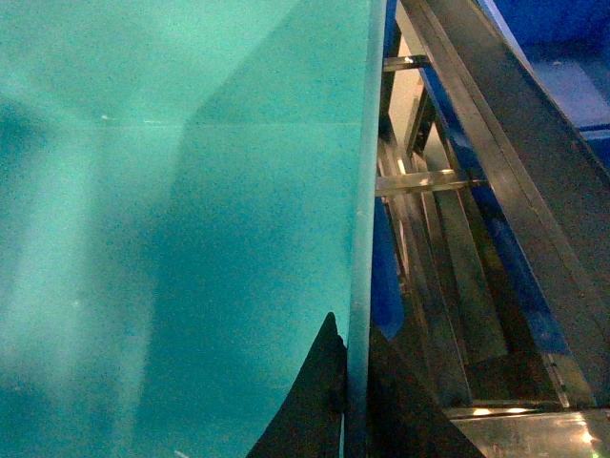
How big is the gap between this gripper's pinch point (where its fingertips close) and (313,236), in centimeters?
10.0

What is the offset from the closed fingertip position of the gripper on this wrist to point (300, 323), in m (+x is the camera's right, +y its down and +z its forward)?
(-0.016, 0.018, 0.077)

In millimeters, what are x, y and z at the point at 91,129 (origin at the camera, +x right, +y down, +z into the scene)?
(-133, -63, 224)

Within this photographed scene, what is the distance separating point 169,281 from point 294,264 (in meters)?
0.07

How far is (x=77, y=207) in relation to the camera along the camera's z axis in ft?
0.69

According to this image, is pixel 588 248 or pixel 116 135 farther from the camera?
pixel 588 248

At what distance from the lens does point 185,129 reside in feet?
0.71

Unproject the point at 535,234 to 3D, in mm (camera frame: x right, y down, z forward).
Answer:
(172, -2, 303)

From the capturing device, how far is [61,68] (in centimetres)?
18.3

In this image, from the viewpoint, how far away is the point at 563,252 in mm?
286

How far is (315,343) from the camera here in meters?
0.08

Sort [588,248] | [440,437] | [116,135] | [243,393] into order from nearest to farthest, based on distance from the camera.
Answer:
1. [440,437]
2. [243,393]
3. [116,135]
4. [588,248]

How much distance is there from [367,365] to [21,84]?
22.3 centimetres

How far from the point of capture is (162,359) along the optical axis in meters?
0.18

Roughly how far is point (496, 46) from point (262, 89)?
0.37 m

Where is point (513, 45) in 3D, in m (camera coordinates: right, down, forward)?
(0.219, -0.214, 0.428)

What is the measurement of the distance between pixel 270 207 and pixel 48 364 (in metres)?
0.13

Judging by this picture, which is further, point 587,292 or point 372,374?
point 587,292

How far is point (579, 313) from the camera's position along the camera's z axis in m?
0.26

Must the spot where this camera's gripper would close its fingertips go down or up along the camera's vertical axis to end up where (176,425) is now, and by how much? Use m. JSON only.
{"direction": "down", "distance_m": 0.062}

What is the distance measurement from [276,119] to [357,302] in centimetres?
14.6

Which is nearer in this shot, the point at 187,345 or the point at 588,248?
the point at 187,345

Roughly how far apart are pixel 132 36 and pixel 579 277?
311mm

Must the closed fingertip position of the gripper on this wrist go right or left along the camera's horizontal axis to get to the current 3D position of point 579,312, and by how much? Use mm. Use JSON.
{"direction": "right", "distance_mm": 169}

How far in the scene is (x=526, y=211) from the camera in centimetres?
31.8

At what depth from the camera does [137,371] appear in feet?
0.59

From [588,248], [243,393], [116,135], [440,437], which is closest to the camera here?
[440,437]
